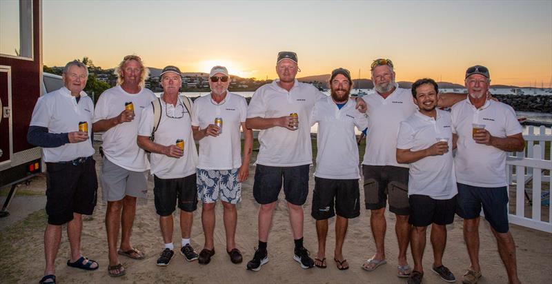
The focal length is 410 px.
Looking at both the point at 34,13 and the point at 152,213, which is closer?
the point at 34,13

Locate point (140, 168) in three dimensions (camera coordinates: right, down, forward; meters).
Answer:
(-1.61, 0.32, 4.84)

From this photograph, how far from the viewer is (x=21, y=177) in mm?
5484

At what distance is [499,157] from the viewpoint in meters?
4.22

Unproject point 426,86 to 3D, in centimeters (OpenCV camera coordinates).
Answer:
(156, -58, 423)

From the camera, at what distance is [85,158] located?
4.52 metres

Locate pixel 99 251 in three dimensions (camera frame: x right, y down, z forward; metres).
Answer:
(-2.33, 1.44, 5.36)

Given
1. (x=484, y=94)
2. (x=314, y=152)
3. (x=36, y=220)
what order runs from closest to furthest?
1. (x=484, y=94)
2. (x=36, y=220)
3. (x=314, y=152)

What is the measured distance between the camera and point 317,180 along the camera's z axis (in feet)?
15.6

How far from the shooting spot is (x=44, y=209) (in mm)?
7191

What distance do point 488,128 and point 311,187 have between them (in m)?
5.13

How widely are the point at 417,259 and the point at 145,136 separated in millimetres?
3314

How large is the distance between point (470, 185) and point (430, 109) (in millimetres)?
939

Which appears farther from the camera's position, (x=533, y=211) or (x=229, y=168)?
(x=533, y=211)

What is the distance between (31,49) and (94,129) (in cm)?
187

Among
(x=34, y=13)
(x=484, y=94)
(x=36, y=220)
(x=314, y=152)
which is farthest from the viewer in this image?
(x=314, y=152)

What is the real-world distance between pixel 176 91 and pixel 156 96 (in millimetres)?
306

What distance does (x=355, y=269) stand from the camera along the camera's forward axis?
4883 millimetres

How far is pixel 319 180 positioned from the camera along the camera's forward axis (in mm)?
4734

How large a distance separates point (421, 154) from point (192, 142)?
2587mm

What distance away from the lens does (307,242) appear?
19.1 ft

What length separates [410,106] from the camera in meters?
4.59
